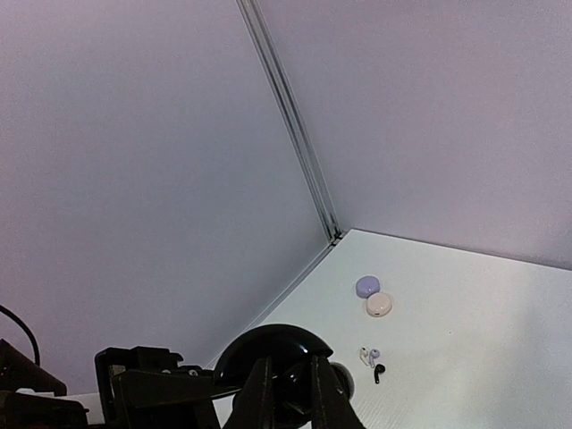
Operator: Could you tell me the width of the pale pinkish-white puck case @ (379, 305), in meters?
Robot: Roughly 0.052 m.
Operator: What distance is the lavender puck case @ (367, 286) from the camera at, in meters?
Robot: Roughly 0.582 m.
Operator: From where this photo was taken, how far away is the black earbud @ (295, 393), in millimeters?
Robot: Roughly 92 mm.
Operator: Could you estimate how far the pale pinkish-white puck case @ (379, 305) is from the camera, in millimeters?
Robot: Roughly 534 mm.
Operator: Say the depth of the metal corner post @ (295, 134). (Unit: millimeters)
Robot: Roughly 701 mm.
